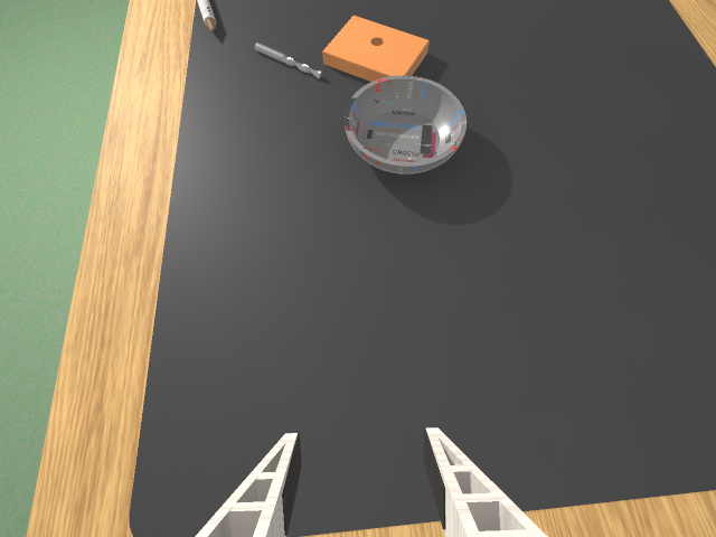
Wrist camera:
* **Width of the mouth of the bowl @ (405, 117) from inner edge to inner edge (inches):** 2.9in
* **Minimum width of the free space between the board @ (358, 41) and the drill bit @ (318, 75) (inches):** 0.5in
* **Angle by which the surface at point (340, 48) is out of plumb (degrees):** 90 degrees
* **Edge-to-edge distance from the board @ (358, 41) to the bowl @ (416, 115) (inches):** 0.3in
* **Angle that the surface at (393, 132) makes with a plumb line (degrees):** 90 degrees
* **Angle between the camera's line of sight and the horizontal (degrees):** 65 degrees
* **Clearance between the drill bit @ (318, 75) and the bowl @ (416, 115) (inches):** 1.9in
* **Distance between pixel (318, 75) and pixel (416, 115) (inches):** 3.3in
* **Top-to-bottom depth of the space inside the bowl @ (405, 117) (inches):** 0.7in
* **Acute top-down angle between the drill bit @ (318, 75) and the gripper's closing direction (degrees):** 34 degrees
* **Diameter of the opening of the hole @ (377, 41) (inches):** 0.4in
